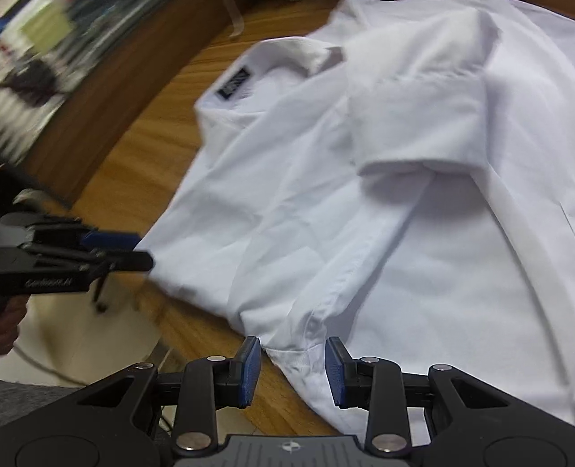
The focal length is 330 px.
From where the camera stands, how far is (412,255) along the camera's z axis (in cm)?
20.1

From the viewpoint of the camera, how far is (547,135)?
17.8 cm

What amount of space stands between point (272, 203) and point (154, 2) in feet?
1.727

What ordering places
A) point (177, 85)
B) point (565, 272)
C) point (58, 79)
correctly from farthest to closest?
point (177, 85), point (58, 79), point (565, 272)

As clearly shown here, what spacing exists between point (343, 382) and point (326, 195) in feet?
0.555

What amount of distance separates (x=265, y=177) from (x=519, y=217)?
0.192 m

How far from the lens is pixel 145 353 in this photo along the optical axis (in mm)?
1244

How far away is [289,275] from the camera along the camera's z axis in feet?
0.719

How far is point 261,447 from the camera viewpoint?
2.05 inches

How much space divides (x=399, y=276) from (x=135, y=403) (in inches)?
6.79

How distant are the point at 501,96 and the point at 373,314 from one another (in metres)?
0.201

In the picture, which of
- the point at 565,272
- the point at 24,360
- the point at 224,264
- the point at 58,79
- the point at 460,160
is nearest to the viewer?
the point at 565,272

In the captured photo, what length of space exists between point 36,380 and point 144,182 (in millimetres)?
1496

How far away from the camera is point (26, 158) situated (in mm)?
419

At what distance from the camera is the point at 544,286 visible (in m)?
0.151

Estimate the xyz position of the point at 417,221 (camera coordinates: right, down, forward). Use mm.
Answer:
(86, -9, 209)

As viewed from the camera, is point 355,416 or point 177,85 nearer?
point 355,416

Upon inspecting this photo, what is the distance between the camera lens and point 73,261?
0.647 ft

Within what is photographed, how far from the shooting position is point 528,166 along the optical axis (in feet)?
0.581

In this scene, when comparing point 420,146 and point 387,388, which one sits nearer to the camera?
point 387,388

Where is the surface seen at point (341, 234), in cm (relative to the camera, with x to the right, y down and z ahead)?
(3.7, 0.0, 22.4)

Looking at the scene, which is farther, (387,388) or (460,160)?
(460,160)

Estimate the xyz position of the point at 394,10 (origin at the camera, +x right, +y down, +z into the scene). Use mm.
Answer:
(127, -274, 324)
